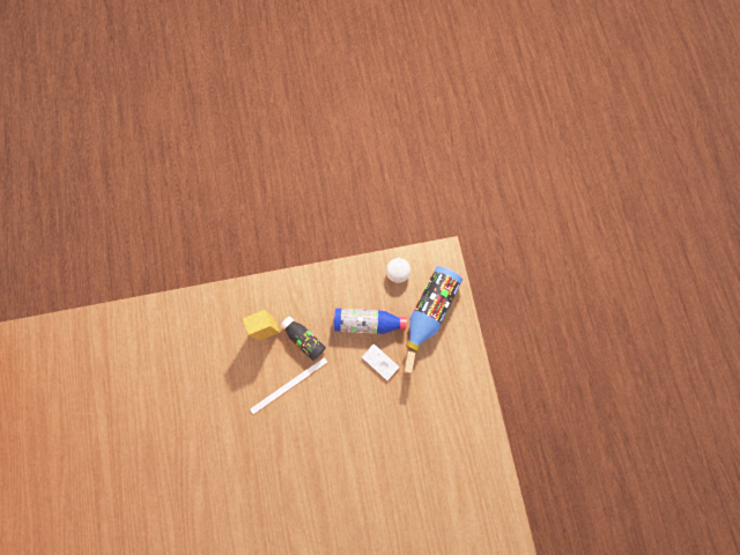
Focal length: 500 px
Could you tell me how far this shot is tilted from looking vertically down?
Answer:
13 degrees
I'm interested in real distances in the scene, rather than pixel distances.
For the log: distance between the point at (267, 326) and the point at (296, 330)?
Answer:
8.9 centimetres
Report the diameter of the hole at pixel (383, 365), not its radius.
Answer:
2.0 centimetres
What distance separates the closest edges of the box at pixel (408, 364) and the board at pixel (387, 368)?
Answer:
1.1 centimetres
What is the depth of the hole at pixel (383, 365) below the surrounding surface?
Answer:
0.9 centimetres
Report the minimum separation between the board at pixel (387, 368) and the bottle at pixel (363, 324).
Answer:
2.5 centimetres
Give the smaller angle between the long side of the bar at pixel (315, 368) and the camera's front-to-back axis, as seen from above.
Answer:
53 degrees
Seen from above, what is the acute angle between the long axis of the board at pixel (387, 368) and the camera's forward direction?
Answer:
50 degrees
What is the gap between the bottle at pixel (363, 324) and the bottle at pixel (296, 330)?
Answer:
3.8 centimetres
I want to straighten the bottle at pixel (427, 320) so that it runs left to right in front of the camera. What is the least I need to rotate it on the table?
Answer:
62 degrees
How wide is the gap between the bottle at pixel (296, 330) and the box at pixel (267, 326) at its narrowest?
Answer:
1.0 centimetres
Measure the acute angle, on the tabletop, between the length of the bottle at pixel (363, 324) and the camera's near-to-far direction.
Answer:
88 degrees
